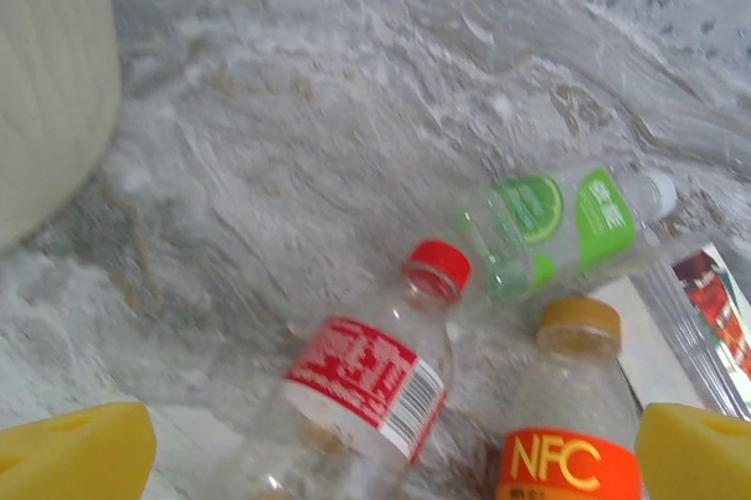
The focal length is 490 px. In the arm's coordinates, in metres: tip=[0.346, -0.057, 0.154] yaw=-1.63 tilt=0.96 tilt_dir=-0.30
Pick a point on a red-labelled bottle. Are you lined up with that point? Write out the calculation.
Red-labelled bottle: at (363, 390)
Where the gripper would land if lowered vertically: (311, 459)
Offset right in the picture ~ 0.015 m
Offset up in the picture ~ 0.023 m
Picture right, in the arm's axes = (cos(yaw), sin(yaw)) = (cos(-1.63), sin(-1.63)) = (-0.059, -0.998)
Picture up, in the arm's axes = (-sin(yaw), cos(yaw)) = (0.998, -0.059)
Move = offset right * picture right + offset up * picture up = 0.015 * (-0.059, -0.998) + 0.023 * (0.998, -0.059) = (0.022, -0.016) m
Goal = tip + move = (0.346, -0.057) + (0.022, -0.016) = (0.368, -0.073) m
Length of the move = sqrt(0.022**2 + (-0.016)**2) = 0.027 m
Lined up (within 0.02 m)? 0.027 >= 0.02, so no
